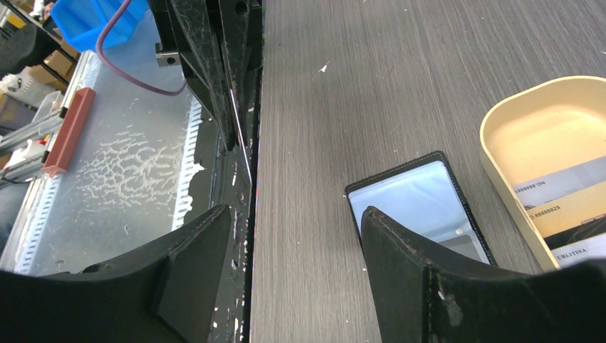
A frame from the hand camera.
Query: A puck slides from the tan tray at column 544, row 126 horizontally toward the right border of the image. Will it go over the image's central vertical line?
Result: no
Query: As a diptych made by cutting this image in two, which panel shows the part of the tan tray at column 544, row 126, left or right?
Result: right
